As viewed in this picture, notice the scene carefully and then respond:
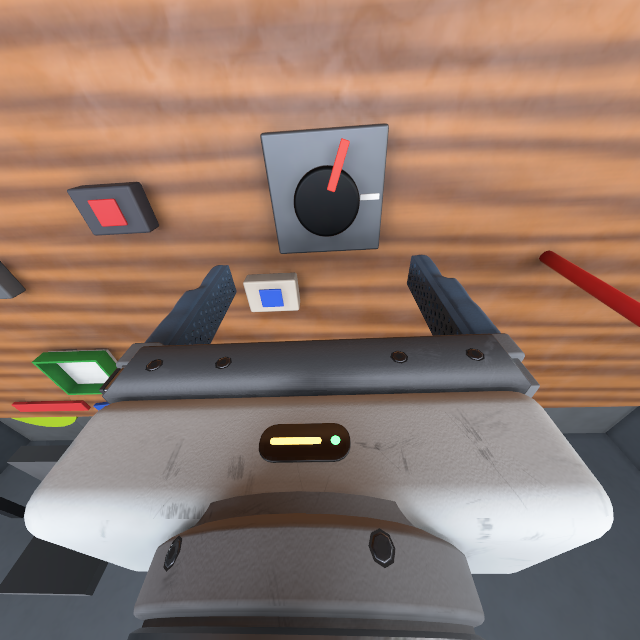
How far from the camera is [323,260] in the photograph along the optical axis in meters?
0.338

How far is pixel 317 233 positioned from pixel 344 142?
8.3 centimetres

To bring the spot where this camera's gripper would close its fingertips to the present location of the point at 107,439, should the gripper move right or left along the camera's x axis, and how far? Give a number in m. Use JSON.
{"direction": "left", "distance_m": 0.047}

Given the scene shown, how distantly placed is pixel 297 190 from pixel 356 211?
0.200ft

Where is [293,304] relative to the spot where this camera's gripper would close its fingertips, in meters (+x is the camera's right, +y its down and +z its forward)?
(-0.037, 0.007, 0.193)

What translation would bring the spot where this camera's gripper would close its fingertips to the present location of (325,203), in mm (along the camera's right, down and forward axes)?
(6, -86, 89)

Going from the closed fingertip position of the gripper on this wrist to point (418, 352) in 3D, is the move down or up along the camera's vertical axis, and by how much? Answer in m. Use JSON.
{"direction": "down", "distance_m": 0.038}

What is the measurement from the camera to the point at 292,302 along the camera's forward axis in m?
0.352

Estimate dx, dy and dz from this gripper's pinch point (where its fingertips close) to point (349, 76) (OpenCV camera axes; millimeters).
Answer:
(27, -189, 66)

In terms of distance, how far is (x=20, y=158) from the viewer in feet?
0.891

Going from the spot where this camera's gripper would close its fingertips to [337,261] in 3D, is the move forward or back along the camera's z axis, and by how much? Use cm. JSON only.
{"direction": "forward", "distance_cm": 17.7}

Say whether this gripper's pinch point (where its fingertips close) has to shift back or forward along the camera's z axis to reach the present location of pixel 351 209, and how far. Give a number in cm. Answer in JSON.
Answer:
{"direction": "forward", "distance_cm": 9.2}

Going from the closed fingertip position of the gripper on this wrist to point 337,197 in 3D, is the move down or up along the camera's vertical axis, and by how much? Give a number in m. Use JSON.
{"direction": "up", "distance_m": 0.090}

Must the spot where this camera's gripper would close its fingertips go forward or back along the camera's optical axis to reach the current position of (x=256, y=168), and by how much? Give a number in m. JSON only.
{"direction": "forward", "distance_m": 0.112}

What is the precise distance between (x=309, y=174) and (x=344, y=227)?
60mm

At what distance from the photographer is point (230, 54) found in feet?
0.723

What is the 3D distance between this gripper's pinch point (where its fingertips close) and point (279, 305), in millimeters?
198

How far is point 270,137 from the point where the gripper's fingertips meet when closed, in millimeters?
167

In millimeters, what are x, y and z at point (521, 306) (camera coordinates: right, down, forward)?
(299, -20, 378)

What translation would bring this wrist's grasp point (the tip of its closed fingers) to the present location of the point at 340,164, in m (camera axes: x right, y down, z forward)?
(0.019, -0.111, 0.067)
